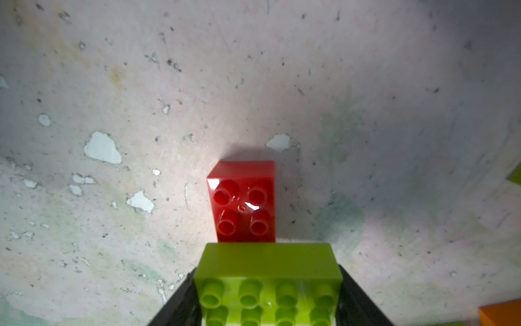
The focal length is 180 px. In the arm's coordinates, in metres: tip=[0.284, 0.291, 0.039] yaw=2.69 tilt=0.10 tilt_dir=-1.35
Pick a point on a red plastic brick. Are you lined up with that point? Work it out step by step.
Red plastic brick: pixel (247, 223)
Going straight down, the gripper lands at: (264, 272)
Offset right in the picture ≈ -0.008 m
Offset up in the picture ≈ 0.028 m
Picture right, in the arm's axes = (cos(yaw), sin(yaw)) = (cos(2.69), sin(2.69)) = (-0.900, 0.436)
Picture up, in the arm's axes = (-sin(yaw), cos(yaw)) = (-0.436, -0.900)
Move = offset right · picture right + offset up · picture up = -0.008 · (-0.900, 0.436) + 0.028 · (-0.436, -0.900) = (-0.005, -0.029) m
Target = tip + move = (0.284, 0.291) + (-0.005, -0.029) = (0.279, 0.262) m
Distance to move = √((-0.005)² + (-0.029)²) = 0.029 m
Lined up (within 0.02 m)? 0.029 ≥ 0.02, so no
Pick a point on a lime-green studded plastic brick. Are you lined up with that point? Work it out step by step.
Lime-green studded plastic brick: pixel (263, 283)
Going straight down, the gripper lands at: (264, 272)
Offset right in the picture ≈ 0.001 m
Offset up in the picture ≈ 0.017 m (measured in the arm's xy plane; from this camera angle, the point appears below the landing spot)
Picture right, in the arm's axes = (cos(yaw), sin(yaw)) = (cos(2.69), sin(2.69)) = (-0.900, 0.436)
Picture up, in the arm's axes = (-sin(yaw), cos(yaw)) = (-0.436, -0.900)
Move = offset right · picture right + offset up · picture up = 0.001 · (-0.900, 0.436) + 0.017 · (-0.436, -0.900) = (-0.008, -0.015) m
Target = tip + move = (0.284, 0.291) + (-0.008, -0.015) = (0.276, 0.276) m
Distance to move = √((-0.008)² + (-0.015)²) = 0.017 m
Lined up (within 0.02 m)? 0.017 < 0.02, so yes
